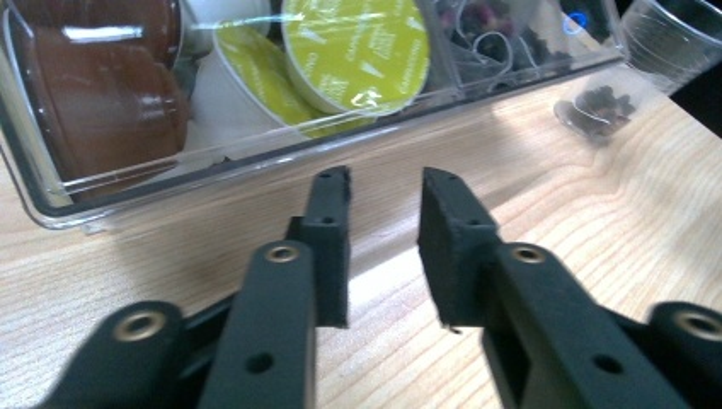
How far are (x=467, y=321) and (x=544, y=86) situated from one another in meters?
0.129

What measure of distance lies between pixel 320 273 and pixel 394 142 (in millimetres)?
160

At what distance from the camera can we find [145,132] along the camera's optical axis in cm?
10.0

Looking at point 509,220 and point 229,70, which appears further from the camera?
point 509,220

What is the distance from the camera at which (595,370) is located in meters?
0.050

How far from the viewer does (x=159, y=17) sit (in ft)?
0.390

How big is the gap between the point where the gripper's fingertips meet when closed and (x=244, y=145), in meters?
0.044

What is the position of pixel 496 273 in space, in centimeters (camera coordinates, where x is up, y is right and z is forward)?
(-1.4, 2.8, 7.7)

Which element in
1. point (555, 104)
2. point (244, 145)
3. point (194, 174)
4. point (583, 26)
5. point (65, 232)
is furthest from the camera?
point (555, 104)

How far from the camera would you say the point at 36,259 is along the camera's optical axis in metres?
0.143

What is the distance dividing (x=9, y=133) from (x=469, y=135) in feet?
0.760

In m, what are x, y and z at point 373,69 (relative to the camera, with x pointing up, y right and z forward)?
(0.045, 0.004, 0.123)

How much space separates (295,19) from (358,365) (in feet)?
0.431

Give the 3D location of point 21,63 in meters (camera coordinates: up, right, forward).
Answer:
(0.031, -0.076, 0.082)

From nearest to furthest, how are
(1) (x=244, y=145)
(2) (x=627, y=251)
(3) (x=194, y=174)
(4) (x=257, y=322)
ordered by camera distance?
(4) (x=257, y=322)
(3) (x=194, y=174)
(1) (x=244, y=145)
(2) (x=627, y=251)

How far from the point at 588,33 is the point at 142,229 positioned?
0.251 meters

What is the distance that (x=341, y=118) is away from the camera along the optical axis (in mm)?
117

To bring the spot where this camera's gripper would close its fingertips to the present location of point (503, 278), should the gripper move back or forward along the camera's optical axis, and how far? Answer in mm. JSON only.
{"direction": "back", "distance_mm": 34}

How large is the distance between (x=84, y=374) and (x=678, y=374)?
3.34 inches

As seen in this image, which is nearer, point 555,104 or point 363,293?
point 363,293

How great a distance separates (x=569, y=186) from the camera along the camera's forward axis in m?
0.252

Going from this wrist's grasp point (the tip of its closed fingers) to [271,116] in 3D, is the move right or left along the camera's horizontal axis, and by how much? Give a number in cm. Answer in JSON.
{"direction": "left", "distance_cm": 3.2}

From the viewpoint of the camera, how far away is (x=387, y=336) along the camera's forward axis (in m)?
0.163

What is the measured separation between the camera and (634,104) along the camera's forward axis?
259 millimetres

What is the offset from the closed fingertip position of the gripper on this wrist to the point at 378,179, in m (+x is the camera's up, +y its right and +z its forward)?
(0.010, 0.005, 0.103)

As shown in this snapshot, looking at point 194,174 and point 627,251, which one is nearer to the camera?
point 194,174

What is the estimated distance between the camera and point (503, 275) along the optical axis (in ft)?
0.241
